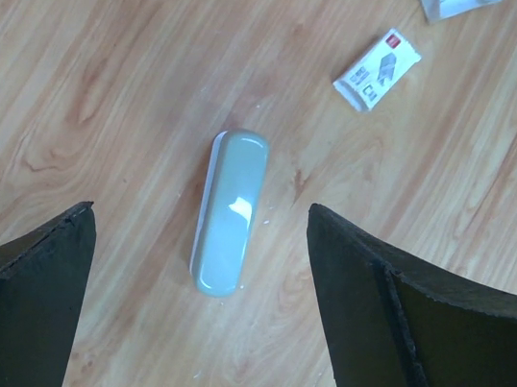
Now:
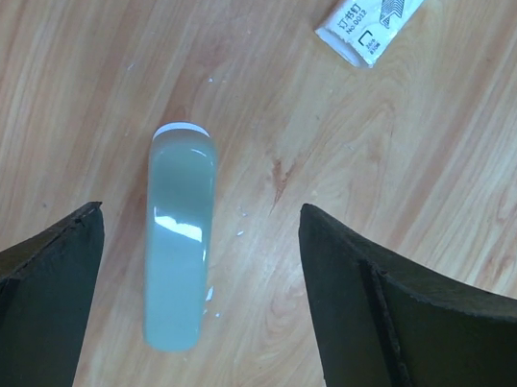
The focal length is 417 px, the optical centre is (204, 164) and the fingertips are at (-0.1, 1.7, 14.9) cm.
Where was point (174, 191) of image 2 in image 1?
[234, 174]
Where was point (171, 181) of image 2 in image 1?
[234, 166]
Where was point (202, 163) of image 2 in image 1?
[259, 153]
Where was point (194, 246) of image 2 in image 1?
[243, 221]
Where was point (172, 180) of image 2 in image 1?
[235, 165]
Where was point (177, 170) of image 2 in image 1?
[240, 157]
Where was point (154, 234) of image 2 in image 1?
[213, 210]
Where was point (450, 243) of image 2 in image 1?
[419, 250]
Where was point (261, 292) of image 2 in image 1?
[278, 271]
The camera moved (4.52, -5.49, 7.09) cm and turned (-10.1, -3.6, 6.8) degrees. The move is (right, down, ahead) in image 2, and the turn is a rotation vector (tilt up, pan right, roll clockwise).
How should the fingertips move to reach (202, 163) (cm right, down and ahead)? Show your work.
Same point in image 1: (259, 153)
Lens distortion: small
With the camera's turn undone = (259, 153) rotated by (10.1, 3.6, -6.8) degrees = (281, 70)
Disparity in y = 70 − 163 = -93 px
Pixels from centre = 70 − 164 = -94 px
Depth = (focal length × move down − pixels from centre × move ahead) / disparity = (417 × (-5.49) − (-94) × 7.09) / (-93) = (-2289.33 − (-666.46)) / (-93) = -1622.87 / (-93) = 17.5 cm
Right of the camera = (x − centre x) × depth / focal length = (202 − 204) × 17.5 / 417 = -0.1 cm
Down from the camera = (y − centre y) × depth / focal length = (163 − 164) × 17.5 / 417 = 0.0 cm
Offset = (right, down, depth) − fingertips = (-0.1, 0.0, 17.5) − (-0.1, 1.7, 14.9) = (0.0, -1.7, 2.6) cm
Would closing now pinch that exact spot? no
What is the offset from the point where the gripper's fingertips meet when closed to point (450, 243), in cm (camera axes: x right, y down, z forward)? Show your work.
Same point in image 1: (419, 250)
Lens distortion: small
With the camera's turn undone = (419, 250) rotated by (10.1, 3.6, -6.8) degrees = (454, 149)
Disparity in y = 149 − 243 = -94 px
Pixels from centre = 149 − 164 = -15 px
Depth = (focal length × move down − pixels from centre × move ahead) / disparity = (417 × (-5.49) − (-15) × 7.09) / (-94) = (-2289.33 − (-106.35)) / (-94) = -2182.98 / (-94) = 23.2 cm
Right of the camera ≈ 13.8 cm
Down from the camera ≈ 4.5 cm
Offset = (right, down, depth) − fingertips = (13.8, 4.5, 23.2) − (-0.1, 1.7, 14.9) = (13.9, 2.8, 8.3) cm
Would closing now pinch that exact spot? no
